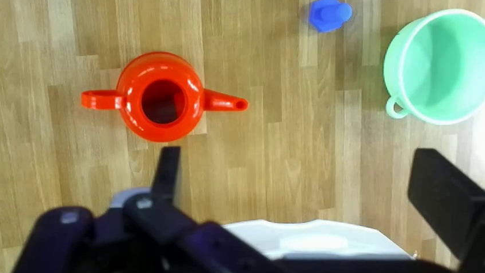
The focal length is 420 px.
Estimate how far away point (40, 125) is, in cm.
54.5
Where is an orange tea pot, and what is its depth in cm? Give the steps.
Pixel: (137, 117)
Opposite edges: (143, 138), (186, 60)
Span in pixels = √((186 - 143)² + (138 - 60)²) = 89 px
Actual span ≈ 10.5 cm
Depth = focal length × actual span / span in pixels = 420 × 10.5 / 89 = 49.6 cm
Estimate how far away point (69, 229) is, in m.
0.102
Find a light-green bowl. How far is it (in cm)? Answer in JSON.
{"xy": [453, 69], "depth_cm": 62.2}
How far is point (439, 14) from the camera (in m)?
0.556
